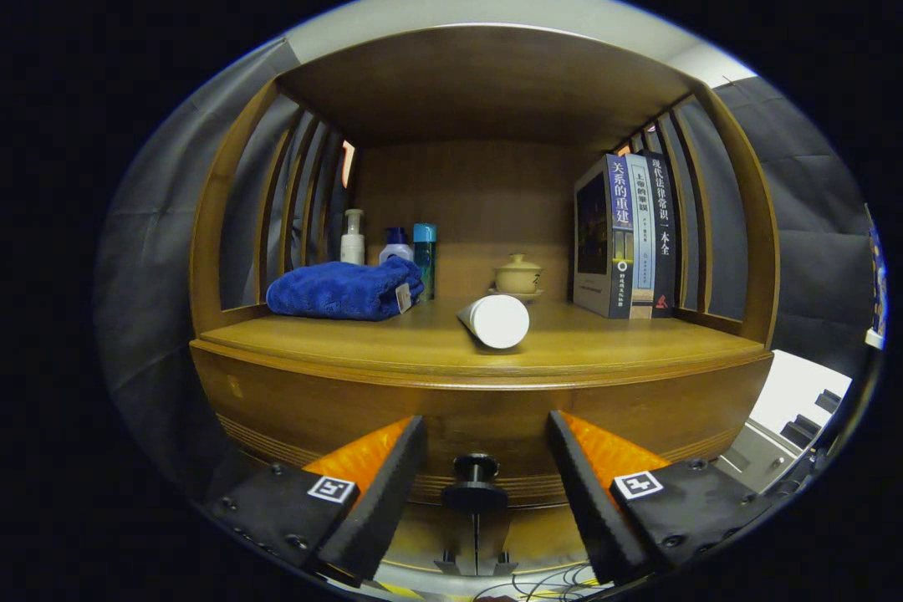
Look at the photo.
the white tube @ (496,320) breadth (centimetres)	4.6
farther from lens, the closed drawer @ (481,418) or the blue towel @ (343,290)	blue towel
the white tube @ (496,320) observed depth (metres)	0.195
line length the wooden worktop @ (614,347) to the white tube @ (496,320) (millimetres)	102
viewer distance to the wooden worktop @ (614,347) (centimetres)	20.7
